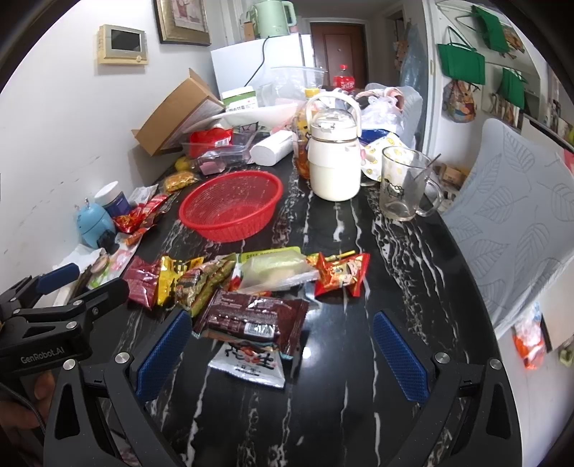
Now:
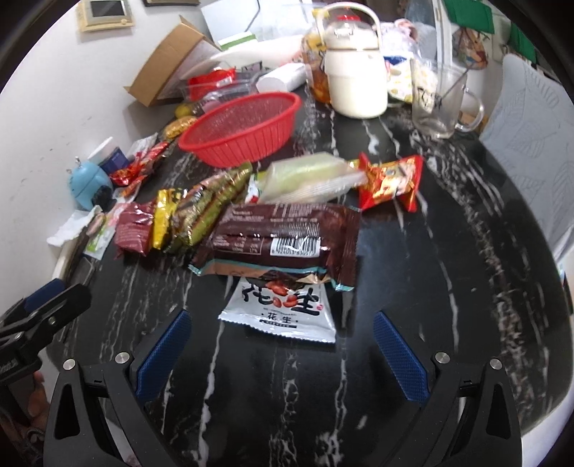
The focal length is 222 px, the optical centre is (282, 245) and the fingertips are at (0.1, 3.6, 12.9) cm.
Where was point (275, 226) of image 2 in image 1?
[248, 313]
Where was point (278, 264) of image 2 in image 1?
[248, 338]
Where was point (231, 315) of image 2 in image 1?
[216, 363]
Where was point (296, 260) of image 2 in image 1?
[259, 338]
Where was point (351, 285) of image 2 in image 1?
[295, 353]
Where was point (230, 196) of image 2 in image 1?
[219, 279]
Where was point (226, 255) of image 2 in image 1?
[216, 328]
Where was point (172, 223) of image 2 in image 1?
[174, 290]
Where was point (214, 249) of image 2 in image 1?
[209, 324]
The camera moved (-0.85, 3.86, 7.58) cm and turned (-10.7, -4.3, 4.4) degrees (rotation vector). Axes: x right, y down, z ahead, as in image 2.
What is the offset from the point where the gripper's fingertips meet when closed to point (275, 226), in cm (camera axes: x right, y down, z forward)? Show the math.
In image 1: (248, 313)
Lens distortion: too large to triangulate
Estimated depth ≈ 13.1 cm
Right of the camera = (x - centre x) * depth / focal length = (275 - 282) * 13.1 / 222 = -0.4 cm
Down from the camera = (y - centre y) * depth / focal length = (226 - 245) * 13.1 / 222 = -1.1 cm
From the fingertips = (right, down, depth) - fingertips = (-0.4, -1.1, 13.1) - (0.1, 3.6, 12.9) = (-0.5, -4.7, 0.2) cm
Would closing now pinch that exact spot? no
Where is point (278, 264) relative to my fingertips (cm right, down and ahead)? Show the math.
In image 1: (248, 338)
Lens distortion: too large to triangulate
Estimated depth ≈ 12.2 cm
Right of the camera = (x - centre x) * depth / focal length = (278 - 282) * 12.2 / 222 = -0.2 cm
Down from the camera = (y - centre y) * depth / focal length = (264 - 245) * 12.2 / 222 = 1.0 cm
From the fingertips = (right, down, depth) - fingertips = (-0.2, 1.0, 12.2) - (0.1, 3.6, 12.9) = (-0.3, -2.6, -0.7) cm
Would closing now pinch that exact spot? no
